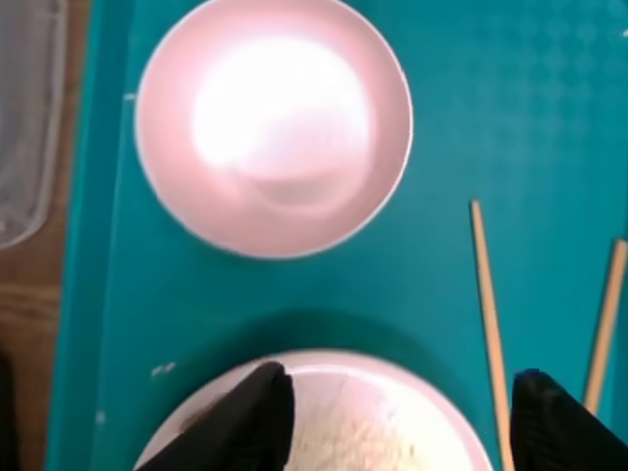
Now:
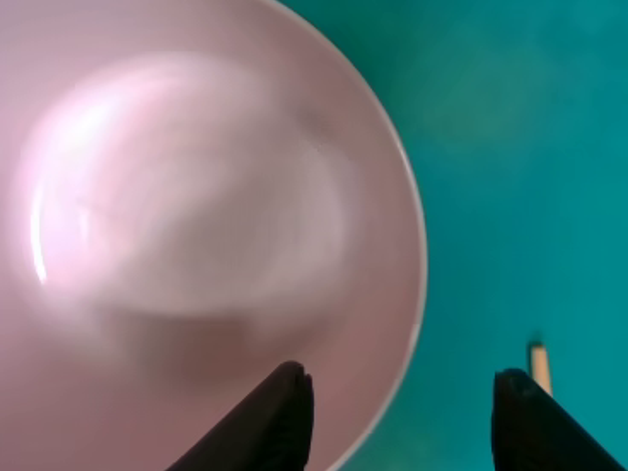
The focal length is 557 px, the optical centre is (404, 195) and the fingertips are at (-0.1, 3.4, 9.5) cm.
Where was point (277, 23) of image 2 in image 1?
[341, 15]
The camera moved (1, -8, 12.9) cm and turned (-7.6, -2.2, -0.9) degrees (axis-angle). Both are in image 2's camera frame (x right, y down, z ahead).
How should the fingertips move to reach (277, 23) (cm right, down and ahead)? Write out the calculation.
Match in image 1: (341, 15)
Lens distortion: small
Without the rotation = (341, 15) rotated by (7.6, 2.2, 0.9) degrees = (363, -71)
Disparity in y = -71 − 23 = -94 px
Pixels from centre = -71 − 195 = -266 px
Depth = (focal length × move down − pixels from centre × move ahead) ÷ disparity = (557 × (-8) − (-266) × 12.9) ÷ (-94) = (-4456 − (-3431.4)) ÷ (-94) = -1024.6 ÷ (-94) = 10.9 cm
Right of the camera = (x − centre x) × depth ÷ focal length = (277 − 404) × 10.9 ÷ 557 = -2.5 cm
Down from the camera = (y − centre y) × depth ÷ focal length = (23 − 195) × 10.9 ÷ 557 = -3.4 cm
Offset = (right, down, depth) − fingertips = (-2.5, -3.4, 10.9) − (-0.1, 3.4, 9.5) = (-2.4, -6.8, 1.4) cm
Would closing now pinch that exact spot? no
